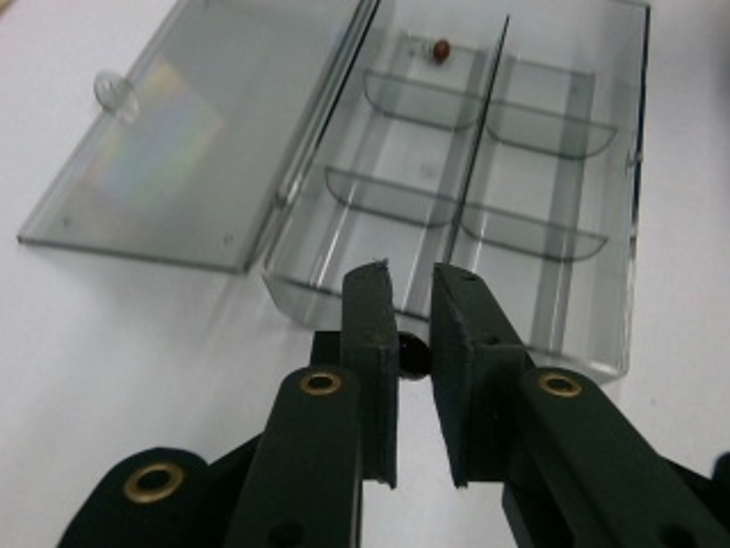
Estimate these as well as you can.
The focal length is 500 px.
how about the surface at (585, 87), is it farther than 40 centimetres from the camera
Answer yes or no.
no
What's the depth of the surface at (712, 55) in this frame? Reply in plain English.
The picture puts the surface at (712, 55) at a depth of 27.7 centimetres.
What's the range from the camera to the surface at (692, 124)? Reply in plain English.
The z-distance from the camera to the surface at (692, 124) is 25.7 centimetres.
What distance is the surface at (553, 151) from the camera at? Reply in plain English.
The surface at (553, 151) appears at a camera distance of 24.6 centimetres.
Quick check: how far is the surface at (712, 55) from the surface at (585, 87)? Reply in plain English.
A string stretched from the surface at (712, 55) to the surface at (585, 87) would measure 8.3 centimetres.
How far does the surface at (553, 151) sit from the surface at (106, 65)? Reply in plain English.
The direct distance between the surface at (106, 65) and the surface at (553, 151) works out to 24.3 centimetres.
